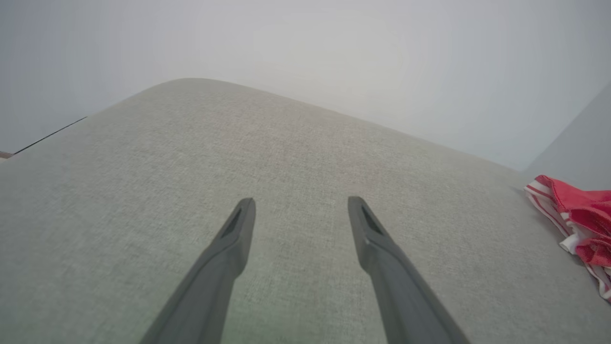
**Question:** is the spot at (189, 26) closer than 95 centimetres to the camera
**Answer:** Yes

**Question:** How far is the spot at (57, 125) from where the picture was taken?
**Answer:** 73.0 centimetres

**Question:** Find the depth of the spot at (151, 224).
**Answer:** 17.3 centimetres

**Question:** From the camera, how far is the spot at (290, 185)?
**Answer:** 23.1 centimetres

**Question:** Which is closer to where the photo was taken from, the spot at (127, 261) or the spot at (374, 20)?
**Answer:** The spot at (127, 261)

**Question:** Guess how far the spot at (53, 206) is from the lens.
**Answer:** 17.1 centimetres

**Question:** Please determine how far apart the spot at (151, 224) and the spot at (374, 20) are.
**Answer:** 57.5 centimetres

